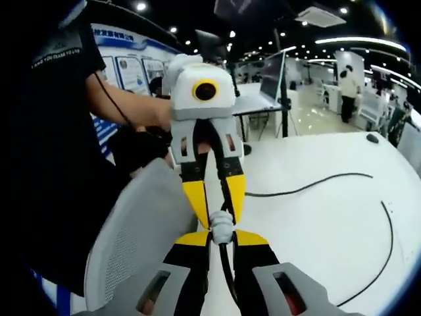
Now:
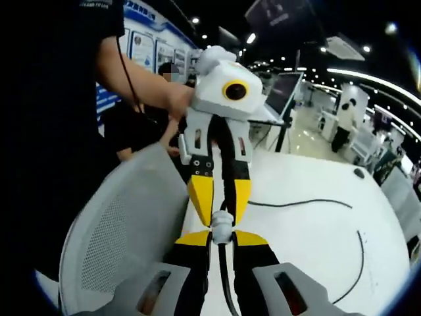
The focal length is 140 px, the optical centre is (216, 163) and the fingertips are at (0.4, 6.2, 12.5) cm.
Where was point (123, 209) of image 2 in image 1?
[137, 223]
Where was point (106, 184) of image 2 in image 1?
[116, 204]
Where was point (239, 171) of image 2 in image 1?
[231, 168]
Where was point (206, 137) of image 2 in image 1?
[192, 143]
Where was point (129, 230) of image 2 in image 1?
[146, 242]
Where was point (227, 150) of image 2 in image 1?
[217, 150]
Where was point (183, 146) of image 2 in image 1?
[171, 157]
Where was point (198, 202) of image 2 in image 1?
[193, 206]
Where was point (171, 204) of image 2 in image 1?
[185, 211]
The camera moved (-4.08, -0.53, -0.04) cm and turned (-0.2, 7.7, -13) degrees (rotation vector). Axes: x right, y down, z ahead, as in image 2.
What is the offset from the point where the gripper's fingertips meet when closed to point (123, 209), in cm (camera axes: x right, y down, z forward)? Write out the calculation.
In image 1: (137, 223)
Lens distortion: too large to triangulate
Estimated depth ≈ 20.0 cm
Right of the camera ≈ -16.5 cm
Down from the camera ≈ 8.1 cm
Offset = (right, down, depth) − fingertips = (-16.5, 8.1, 20.0) − (0.4, 6.2, 12.5) = (-16.9, 1.9, 7.5) cm
Is that point where the fingertips would close? no
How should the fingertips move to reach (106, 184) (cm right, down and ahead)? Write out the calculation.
In image 1: (116, 204)
Lens distortion: too large to triangulate
Estimated depth ≈ 17.7 cm
Right of the camera ≈ -18.4 cm
Down from the camera ≈ 3.3 cm
Offset = (right, down, depth) − fingertips = (-18.4, 3.3, 17.7) − (0.4, 6.2, 12.5) = (-18.8, -2.9, 5.2) cm
Is that point where the fingertips would close? no
